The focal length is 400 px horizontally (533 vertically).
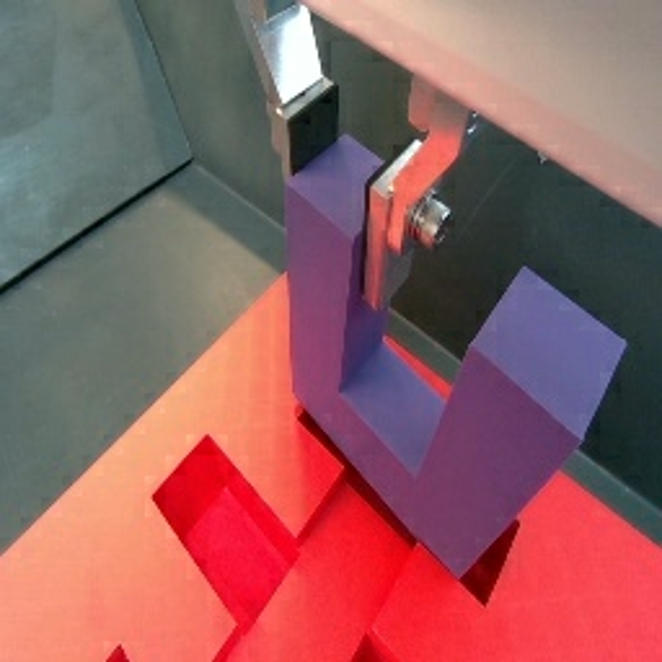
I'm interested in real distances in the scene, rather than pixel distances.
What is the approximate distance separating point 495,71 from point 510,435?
0.08m

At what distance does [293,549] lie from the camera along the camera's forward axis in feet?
0.62

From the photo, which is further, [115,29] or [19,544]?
[115,29]

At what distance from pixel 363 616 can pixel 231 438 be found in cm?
8.7

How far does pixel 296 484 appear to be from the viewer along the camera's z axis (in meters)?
0.19

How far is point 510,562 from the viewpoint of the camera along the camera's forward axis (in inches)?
6.60

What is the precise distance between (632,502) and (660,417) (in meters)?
0.04

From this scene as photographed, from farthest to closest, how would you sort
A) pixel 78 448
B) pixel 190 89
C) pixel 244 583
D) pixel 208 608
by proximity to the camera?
pixel 190 89
pixel 78 448
pixel 244 583
pixel 208 608

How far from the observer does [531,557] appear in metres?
0.17

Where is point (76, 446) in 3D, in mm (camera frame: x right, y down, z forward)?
(-161, 57, 261)

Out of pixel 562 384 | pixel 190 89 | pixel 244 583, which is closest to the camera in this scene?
pixel 562 384

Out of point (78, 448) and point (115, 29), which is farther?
point (115, 29)

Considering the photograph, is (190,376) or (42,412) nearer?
(190,376)

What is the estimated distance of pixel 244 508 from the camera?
0.23 m

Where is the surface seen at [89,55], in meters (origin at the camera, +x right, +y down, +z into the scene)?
(-0.226, -0.199, 0.384)

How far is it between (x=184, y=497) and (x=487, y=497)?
0.15 meters

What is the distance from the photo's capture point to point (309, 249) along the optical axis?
14.4cm

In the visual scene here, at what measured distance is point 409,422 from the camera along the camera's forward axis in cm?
17.1

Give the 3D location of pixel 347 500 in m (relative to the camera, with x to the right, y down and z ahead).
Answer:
(0.011, 0.061, 0.193)

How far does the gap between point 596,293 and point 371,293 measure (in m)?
0.16

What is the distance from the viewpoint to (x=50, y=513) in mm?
183

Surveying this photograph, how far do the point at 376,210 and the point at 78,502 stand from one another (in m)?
0.17

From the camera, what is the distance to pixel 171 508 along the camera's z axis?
0.665ft
